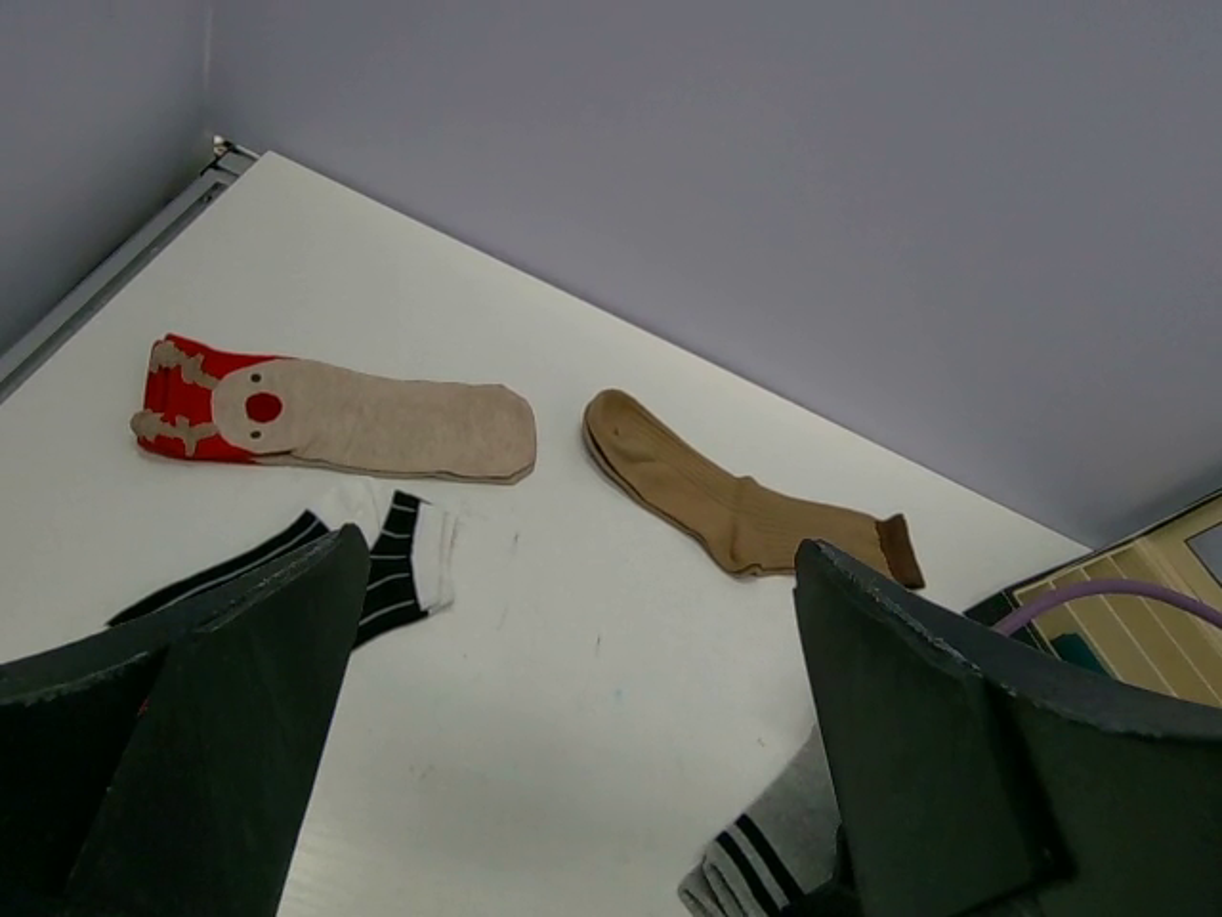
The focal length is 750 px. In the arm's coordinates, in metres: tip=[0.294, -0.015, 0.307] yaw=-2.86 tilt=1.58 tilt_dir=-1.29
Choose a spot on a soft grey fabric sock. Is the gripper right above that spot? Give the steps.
Soft grey fabric sock: pixel (770, 858)
Where the gripper would land: (337, 859)
Gap right in the image ≈ 0.248 m
Gap up in the image ≈ 0.025 m
Image right, in the arm's axes = (cos(yaw), sin(yaw)) = (cos(-2.86), sin(-2.86)) = (-0.961, -0.278)
Image up, in the arm's axes = (-sin(yaw), cos(yaw)) = (0.278, -0.961)
Move = gap right * image right + gap up * image up = 0.248 * (-0.961, -0.278) + 0.025 * (0.278, -0.961) = (-0.231, -0.093) m
New position = tip + move = (0.294, -0.015) + (-0.231, -0.093) = (0.063, -0.108) m
Length of the move = sqrt((-0.231)^2 + (-0.093)^2) = 0.249 m
Lined up (within 0.02 m)? 0.249 >= 0.02, so no
